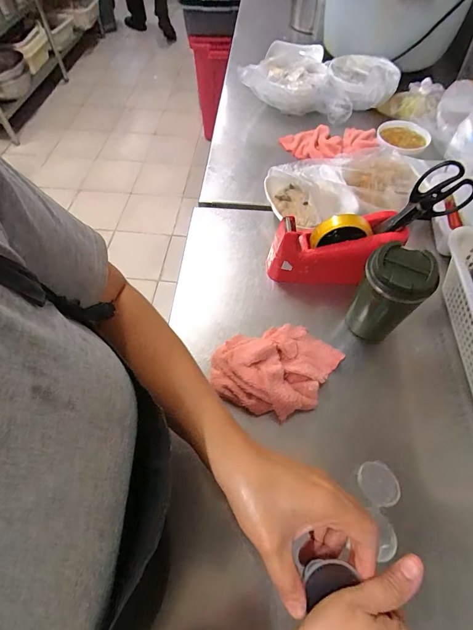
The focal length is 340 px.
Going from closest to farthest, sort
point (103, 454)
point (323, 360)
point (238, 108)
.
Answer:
1. point (103, 454)
2. point (323, 360)
3. point (238, 108)

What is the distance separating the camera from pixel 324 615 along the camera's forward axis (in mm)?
245

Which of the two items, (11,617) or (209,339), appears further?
(209,339)

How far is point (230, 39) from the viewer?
1642mm

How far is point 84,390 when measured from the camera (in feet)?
0.686

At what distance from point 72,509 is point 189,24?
2.309 meters

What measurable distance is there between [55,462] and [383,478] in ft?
1.241

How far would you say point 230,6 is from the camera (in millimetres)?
1619

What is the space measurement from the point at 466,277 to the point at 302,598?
444 mm

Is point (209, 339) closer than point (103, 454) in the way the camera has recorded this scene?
No

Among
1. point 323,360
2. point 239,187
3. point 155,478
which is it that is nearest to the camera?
point 155,478

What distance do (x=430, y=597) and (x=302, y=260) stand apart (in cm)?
60.2

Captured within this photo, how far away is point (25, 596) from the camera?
152 millimetres

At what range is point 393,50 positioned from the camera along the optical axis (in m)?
1.114

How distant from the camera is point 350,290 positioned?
59.8 cm

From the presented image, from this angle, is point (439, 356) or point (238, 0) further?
point (238, 0)

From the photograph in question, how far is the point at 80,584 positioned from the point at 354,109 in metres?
1.005

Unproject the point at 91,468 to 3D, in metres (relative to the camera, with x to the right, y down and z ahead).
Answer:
(-0.084, 0.089, 0.199)

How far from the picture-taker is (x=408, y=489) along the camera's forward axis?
56.0 centimetres

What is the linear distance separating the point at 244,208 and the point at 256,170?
0.448ft

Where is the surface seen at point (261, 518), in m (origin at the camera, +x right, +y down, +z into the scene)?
(0.019, 0.155, 0.262)

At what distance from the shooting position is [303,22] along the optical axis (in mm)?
1145

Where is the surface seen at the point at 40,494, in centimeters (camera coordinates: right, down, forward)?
(-9.7, 8.9, 17.1)
